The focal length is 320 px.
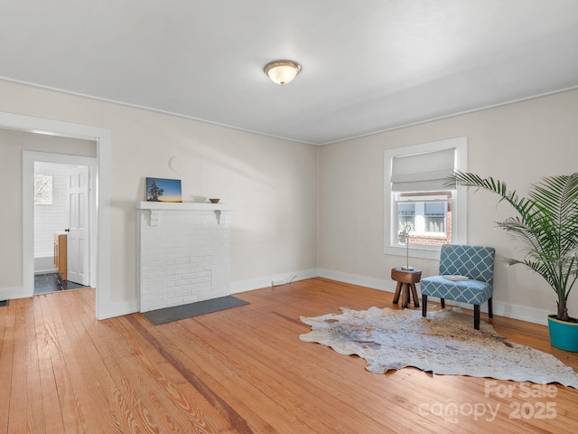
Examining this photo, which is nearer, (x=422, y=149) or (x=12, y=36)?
(x=12, y=36)

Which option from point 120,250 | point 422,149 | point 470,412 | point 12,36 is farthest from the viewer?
point 422,149

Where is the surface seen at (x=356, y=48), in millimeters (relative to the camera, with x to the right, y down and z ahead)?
(554, -1387, 2605)

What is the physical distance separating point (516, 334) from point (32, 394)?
433 cm

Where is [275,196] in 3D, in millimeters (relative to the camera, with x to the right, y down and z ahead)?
(-235, -364, 5668)

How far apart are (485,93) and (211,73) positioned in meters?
3.02

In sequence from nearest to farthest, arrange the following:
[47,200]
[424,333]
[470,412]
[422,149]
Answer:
[470,412], [424,333], [422,149], [47,200]

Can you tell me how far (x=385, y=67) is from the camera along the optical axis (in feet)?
9.65

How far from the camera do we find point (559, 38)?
96.3 inches

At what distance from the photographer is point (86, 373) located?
250 centimetres

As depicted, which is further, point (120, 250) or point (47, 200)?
point (47, 200)

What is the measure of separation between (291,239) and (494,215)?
3.22 metres

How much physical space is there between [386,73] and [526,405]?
289 cm

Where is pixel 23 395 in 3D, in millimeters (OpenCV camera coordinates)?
(-1848, 1244, 2205)

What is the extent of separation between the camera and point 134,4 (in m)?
2.05

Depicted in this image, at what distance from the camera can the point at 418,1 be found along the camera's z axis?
2.02 meters

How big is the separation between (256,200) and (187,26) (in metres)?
3.26

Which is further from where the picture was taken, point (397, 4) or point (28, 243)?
point (28, 243)

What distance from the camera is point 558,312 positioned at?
304 centimetres

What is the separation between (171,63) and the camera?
9.46 ft

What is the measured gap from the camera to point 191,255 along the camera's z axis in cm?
448

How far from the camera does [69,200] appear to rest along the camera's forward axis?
6.26 meters

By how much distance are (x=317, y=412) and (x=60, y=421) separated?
5.19 feet
